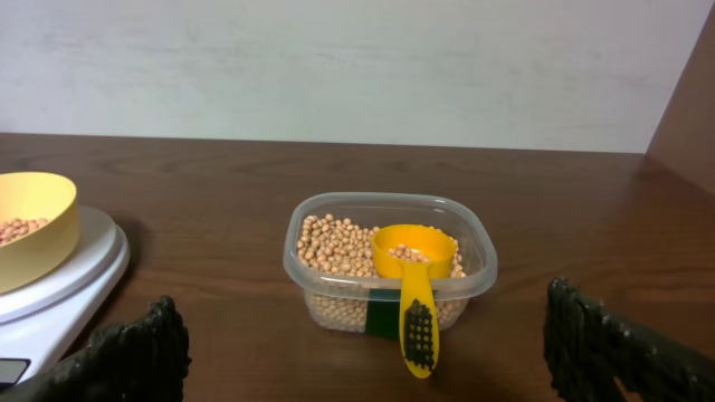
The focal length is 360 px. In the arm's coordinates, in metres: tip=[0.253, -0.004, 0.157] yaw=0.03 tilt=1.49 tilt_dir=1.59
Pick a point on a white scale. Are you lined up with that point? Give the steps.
White scale: pixel (48, 308)
Going straight down, the gripper lands: below the picture
Gap right in the picture ≈ -0.221 m
Gap up in the picture ≈ 0.128 m
Picture right, in the arm's axes = (cos(yaw), sin(yaw)) = (cos(0.03), sin(0.03)) = (1.000, 0.030)
Picture up, in the arm's axes = (-sin(yaw), cos(yaw)) = (-0.030, 1.000)
Move = gap right * picture right + gap up * picture up = -0.221 * (1.000, 0.030) + 0.128 * (-0.030, 1.000) = (-0.225, 0.121) m
New position = tip + move = (0.253, -0.004) + (-0.225, 0.121) = (0.028, 0.117) m
Length of the move = sqrt((-0.225)^2 + 0.121^2) = 0.255 m
Lined up (within 0.02 m)? 0.255 >= 0.02, so no
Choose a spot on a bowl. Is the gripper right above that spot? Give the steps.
Bowl: pixel (38, 194)
Going straight down, the gripper lands: below the picture
Gap right in the picture ≈ -0.272 m
Gap up in the picture ≈ 0.209 m
Picture right, in the arm's axes = (cos(yaw), sin(yaw)) = (cos(0.03), sin(0.03)) = (1.000, 0.030)
Picture up, in the arm's axes = (-sin(yaw), cos(yaw)) = (-0.030, 1.000)
Move = gap right * picture right + gap up * picture up = -0.272 * (1.000, 0.030) + 0.209 * (-0.030, 1.000) = (-0.278, 0.201) m
New position = tip + move = (0.253, -0.004) + (-0.278, 0.201) = (-0.025, 0.197) m
Length of the move = sqrt((-0.278)^2 + 0.201^2) = 0.343 m
Lined up (within 0.02 m)? 0.343 >= 0.02, so no
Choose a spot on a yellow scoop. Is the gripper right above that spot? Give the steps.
Yellow scoop: pixel (426, 240)
Going straight down, the gripper lands: below the picture
Gap right in the picture ≈ 0.068 m
Gap up in the picture ≈ 0.191 m
Picture right, in the arm's axes = (cos(yaw), sin(yaw)) = (cos(0.03), sin(0.03)) = (1.000, 0.030)
Picture up, in the arm's axes = (-sin(yaw), cos(yaw)) = (-0.030, 1.000)
Move = gap right * picture right + gap up * picture up = 0.068 * (1.000, 0.030) + 0.191 * (-0.030, 1.000) = (0.062, 0.193) m
New position = tip + move = (0.253, -0.004) + (0.062, 0.193) = (0.315, 0.189) m
Length of the move = sqrt(0.062^2 + 0.193^2) = 0.203 m
Lined up (within 0.02 m)? 0.203 >= 0.02, so no
